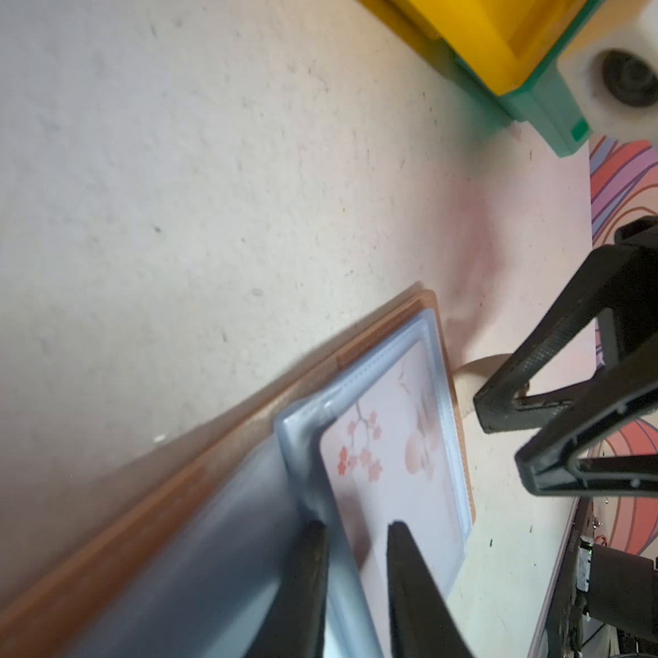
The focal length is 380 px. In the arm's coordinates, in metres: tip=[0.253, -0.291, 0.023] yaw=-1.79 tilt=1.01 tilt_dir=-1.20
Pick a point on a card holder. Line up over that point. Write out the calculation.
Card holder: pixel (175, 496)
Going straight down, the gripper lands at: (333, 536)
Offset right in the picture: about -0.041 m
Offset up in the picture: about 0.022 m
Picture right, in the arm's axes = (cos(yaw), sin(yaw)) = (cos(-1.79), sin(-1.79)) = (-0.217, -0.976)
Picture up, in the arm's axes = (-sin(yaw), cos(yaw)) = (0.976, -0.217)
Move = offset right * picture right + offset up * picture up = -0.041 * (-0.217, -0.976) + 0.022 * (0.976, -0.217) = (0.030, 0.035) m
New position = tip + move = (0.253, -0.291) + (0.030, 0.035) = (0.283, -0.256) m
Distance to move = sqrt(0.030^2 + 0.035^2) = 0.046 m
Lined up to begin with (within 0.02 m)? 0.046 >= 0.02, so no
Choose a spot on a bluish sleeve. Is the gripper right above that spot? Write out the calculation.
Bluish sleeve: pixel (298, 462)
Going straight down, the gripper lands at: (333, 536)
Offset right in the picture: about -0.011 m
Offset up in the picture: about 0.021 m
Picture right, in the arm's axes = (cos(yaw), sin(yaw)) = (cos(-1.79), sin(-1.79)) = (-0.217, -0.976)
Picture up, in the arm's axes = (-sin(yaw), cos(yaw)) = (0.976, -0.217)
Move = offset right * picture right + offset up * picture up = -0.011 * (-0.217, -0.976) + 0.021 * (0.976, -0.217) = (0.023, 0.006) m
New position = tip + move = (0.253, -0.291) + (0.023, 0.006) = (0.276, -0.285) m
Distance to move = sqrt(0.023^2 + 0.006^2) = 0.024 m
Lined up (within 0.02 m)? 0.024 >= 0.02, so no
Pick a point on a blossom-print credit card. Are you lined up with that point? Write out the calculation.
Blossom-print credit card: pixel (397, 466)
Going straight down, the gripper lands at: (333, 536)
Offset right in the picture: about 0.032 m
Offset up in the picture: about 0.010 m
Picture right, in the arm's axes = (cos(yaw), sin(yaw)) = (cos(-1.79), sin(-1.79)) = (-0.217, -0.976)
Picture up, in the arm's axes = (-sin(yaw), cos(yaw)) = (0.976, -0.217)
Move = offset right * picture right + offset up * picture up = 0.032 * (-0.217, -0.976) + 0.010 * (0.976, -0.217) = (0.003, -0.033) m
New position = tip + move = (0.253, -0.291) + (0.003, -0.033) = (0.256, -0.324) m
Distance to move = sqrt(0.003^2 + (-0.033)^2) = 0.033 m
Lined up (within 0.02 m)? 0.033 >= 0.02, so no
